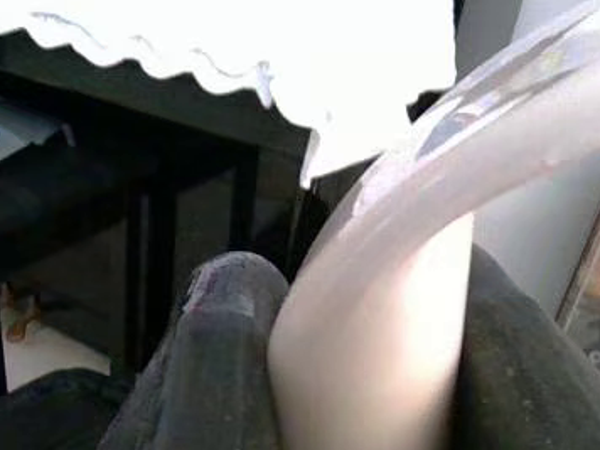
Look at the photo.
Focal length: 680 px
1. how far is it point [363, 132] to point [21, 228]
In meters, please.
0.45 m.
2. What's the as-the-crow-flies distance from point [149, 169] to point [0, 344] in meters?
0.29 m.
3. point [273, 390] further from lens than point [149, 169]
No.
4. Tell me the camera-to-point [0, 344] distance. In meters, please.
0.81 m.
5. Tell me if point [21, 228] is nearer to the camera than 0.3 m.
No.
